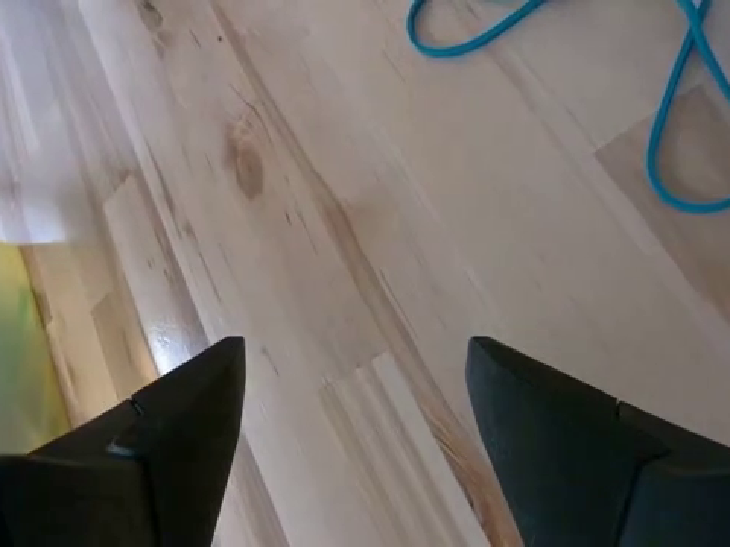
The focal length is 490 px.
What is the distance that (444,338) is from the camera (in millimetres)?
182

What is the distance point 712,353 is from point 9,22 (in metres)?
0.495

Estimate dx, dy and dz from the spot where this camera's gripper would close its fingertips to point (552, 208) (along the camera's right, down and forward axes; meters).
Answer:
(0.060, -0.041, 0.056)

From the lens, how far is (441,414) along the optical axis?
7.16 inches

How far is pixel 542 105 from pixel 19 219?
37.0 cm

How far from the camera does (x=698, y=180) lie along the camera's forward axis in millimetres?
147

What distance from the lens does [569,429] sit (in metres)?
0.074

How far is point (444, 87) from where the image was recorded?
18.6 centimetres

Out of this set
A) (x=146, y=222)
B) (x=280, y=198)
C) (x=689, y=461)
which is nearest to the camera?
(x=689, y=461)

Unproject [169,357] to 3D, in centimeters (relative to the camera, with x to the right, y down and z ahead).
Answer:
(-10.7, 4.6, 25.9)

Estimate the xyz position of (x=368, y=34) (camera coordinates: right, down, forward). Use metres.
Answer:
(0.001, -0.098, 0.203)

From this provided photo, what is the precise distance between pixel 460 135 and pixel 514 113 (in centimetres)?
2.0

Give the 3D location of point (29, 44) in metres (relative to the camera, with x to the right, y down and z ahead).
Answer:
(-0.254, -0.173, 0.349)

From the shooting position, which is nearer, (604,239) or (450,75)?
(604,239)

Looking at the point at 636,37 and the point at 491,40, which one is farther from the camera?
the point at 491,40

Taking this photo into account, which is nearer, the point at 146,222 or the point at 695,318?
the point at 695,318

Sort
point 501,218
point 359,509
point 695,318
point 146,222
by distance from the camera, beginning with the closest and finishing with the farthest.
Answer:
point 695,318 → point 501,218 → point 359,509 → point 146,222

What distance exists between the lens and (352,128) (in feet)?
0.673

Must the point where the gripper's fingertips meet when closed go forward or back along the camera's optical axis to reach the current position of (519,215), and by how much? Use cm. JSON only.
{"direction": "forward", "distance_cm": 6.1}

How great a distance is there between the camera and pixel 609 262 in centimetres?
15.7

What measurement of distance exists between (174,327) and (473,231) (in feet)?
0.550

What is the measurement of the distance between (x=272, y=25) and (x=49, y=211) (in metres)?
0.218

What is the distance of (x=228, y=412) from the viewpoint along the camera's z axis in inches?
3.50

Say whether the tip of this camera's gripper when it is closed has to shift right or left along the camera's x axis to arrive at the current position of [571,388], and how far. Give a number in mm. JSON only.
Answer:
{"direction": "right", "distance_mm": 33}

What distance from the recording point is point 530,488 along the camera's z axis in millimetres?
85

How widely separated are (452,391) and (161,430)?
0.133 metres

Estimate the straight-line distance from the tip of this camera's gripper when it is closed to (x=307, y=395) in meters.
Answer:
0.110
